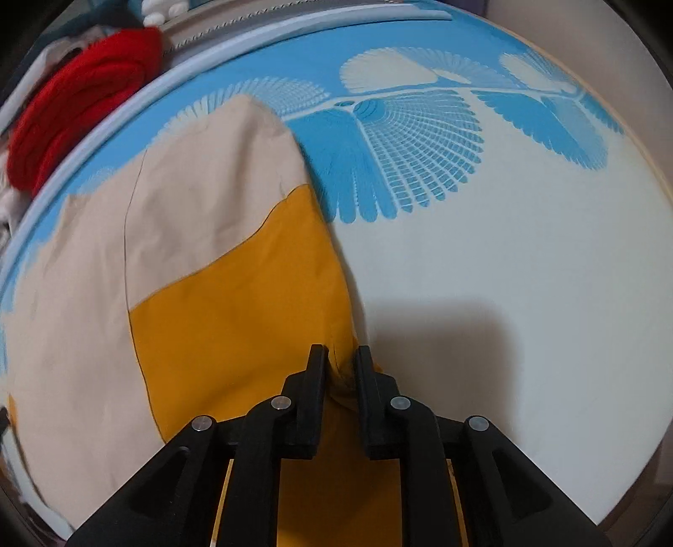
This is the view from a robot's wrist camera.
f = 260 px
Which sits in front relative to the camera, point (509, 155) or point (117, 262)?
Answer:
Point (117, 262)
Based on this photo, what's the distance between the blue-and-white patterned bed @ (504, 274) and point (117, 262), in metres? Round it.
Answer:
0.29 m
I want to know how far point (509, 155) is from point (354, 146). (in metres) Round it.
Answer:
0.14 m
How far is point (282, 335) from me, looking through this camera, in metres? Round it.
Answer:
0.13 m
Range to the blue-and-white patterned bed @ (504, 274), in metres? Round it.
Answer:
0.16 m
